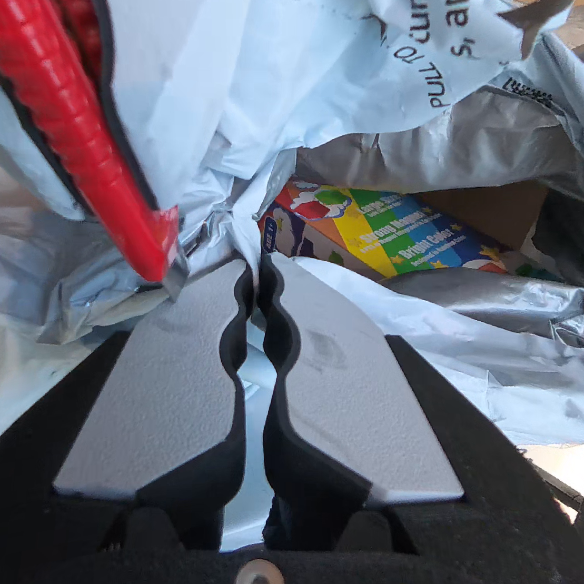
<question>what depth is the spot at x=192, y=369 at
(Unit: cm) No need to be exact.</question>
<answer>8</answer>
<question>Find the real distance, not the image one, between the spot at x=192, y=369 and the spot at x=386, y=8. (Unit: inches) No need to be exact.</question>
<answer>4</answer>
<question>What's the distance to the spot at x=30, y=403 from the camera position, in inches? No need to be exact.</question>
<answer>5</answer>
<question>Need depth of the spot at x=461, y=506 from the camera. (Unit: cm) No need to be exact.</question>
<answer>6</answer>
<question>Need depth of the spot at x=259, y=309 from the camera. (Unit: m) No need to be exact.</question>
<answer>0.12</answer>
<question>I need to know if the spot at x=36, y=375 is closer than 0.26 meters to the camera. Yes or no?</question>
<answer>yes</answer>
